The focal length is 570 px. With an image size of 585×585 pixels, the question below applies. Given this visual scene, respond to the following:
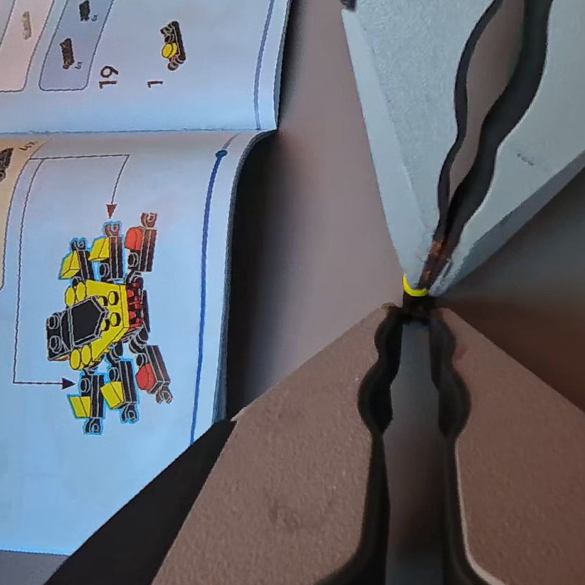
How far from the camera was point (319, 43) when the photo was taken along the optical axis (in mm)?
194

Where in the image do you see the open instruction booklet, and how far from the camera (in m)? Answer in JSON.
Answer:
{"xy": [90, 276], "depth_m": 0.169}

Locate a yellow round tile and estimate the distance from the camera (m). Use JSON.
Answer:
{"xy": [418, 293], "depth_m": 0.150}

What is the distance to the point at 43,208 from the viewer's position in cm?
17.9

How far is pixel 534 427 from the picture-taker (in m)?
0.09

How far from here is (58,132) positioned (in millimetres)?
215

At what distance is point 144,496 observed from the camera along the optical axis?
0.09 meters

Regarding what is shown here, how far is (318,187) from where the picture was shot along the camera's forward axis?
6.95 inches
